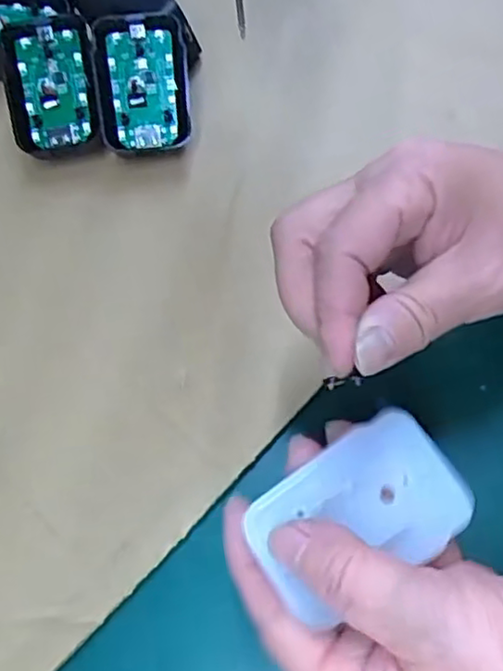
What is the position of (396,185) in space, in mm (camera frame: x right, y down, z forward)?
(44, -45, 199)

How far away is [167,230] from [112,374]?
0.08 m

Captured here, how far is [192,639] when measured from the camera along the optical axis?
247mm

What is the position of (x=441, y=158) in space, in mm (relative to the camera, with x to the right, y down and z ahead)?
(58, -55, 202)

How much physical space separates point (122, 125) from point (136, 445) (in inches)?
6.21

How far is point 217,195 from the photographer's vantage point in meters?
0.33

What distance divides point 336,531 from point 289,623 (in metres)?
0.03

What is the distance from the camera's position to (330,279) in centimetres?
19.9

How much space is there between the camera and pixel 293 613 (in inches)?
7.68

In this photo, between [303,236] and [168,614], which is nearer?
[303,236]

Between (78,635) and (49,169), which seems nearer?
(78,635)

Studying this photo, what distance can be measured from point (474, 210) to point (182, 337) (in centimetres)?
14.4

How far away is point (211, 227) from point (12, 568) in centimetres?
17.0

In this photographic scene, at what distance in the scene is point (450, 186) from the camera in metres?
0.20

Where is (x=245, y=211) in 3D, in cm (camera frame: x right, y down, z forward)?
(-0.2, -6.0, 32.5)

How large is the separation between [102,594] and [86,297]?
0.439ft

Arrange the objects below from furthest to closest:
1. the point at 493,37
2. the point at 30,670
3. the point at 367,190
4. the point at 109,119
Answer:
the point at 493,37 > the point at 109,119 > the point at 30,670 > the point at 367,190

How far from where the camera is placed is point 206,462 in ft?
0.89

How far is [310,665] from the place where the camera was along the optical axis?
0.610 feet

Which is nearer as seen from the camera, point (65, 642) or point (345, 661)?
point (345, 661)

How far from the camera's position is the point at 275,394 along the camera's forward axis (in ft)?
0.91

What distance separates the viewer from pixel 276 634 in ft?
0.64

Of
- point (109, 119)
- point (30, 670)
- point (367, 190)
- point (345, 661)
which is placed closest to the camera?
point (345, 661)
